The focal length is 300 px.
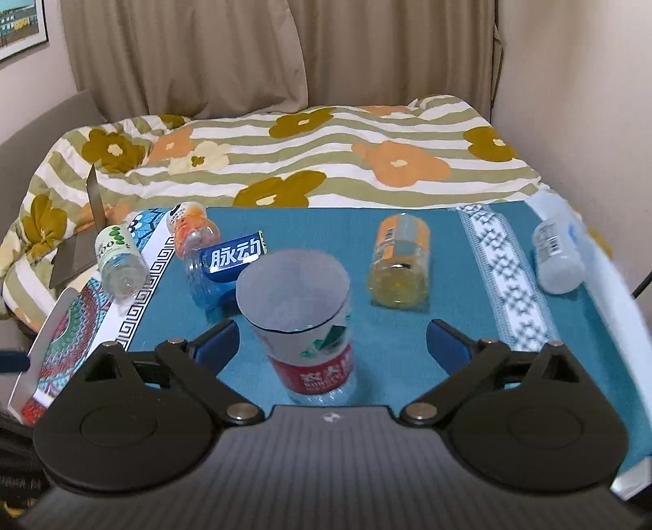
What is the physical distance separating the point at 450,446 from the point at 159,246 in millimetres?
436

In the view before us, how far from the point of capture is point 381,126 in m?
1.044

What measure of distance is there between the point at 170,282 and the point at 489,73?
1.460 metres

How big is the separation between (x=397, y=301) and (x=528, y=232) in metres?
0.237

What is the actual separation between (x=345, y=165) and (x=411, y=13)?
0.962 meters

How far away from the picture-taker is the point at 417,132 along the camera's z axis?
3.295 ft

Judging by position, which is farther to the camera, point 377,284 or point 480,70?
point 480,70

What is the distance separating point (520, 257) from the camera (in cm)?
33.0

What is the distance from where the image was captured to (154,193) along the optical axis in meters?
0.862

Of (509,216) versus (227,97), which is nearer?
(509,216)

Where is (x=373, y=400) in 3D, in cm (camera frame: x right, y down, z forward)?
(3.5, 12.2, 22.9)

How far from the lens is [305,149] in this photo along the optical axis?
91.3 centimetres

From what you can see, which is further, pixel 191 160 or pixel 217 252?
pixel 191 160

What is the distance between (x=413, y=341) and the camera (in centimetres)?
26.7

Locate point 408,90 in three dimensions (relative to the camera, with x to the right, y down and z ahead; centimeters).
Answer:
(39.1, -82.0, 133.8)

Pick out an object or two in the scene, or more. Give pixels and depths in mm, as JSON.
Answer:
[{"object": "teal mat", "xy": [401, 346], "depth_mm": 265}, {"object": "flowered quilt", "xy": [306, 155], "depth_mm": 860}]

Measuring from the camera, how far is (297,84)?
3.803 feet

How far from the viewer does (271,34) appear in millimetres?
1020
